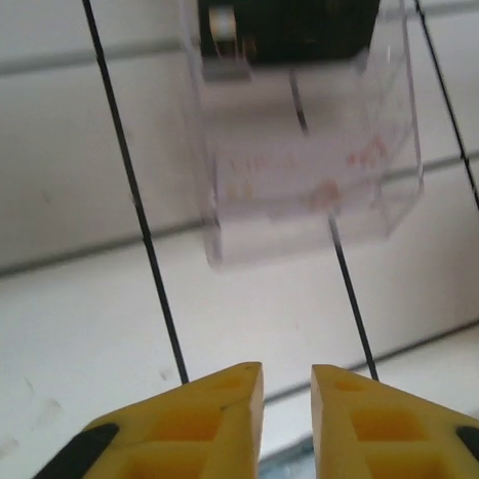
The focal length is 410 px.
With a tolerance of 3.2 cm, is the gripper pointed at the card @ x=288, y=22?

No.

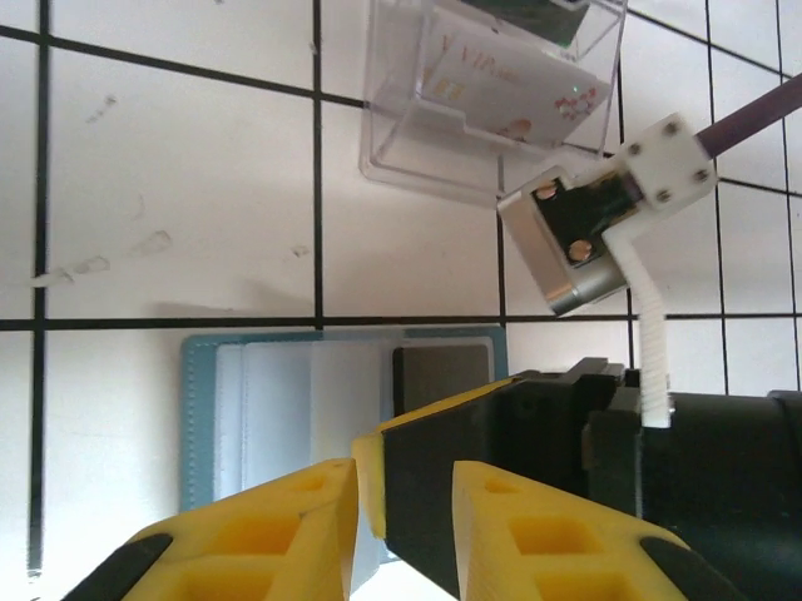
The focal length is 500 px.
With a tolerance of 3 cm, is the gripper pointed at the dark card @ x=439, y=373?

No.

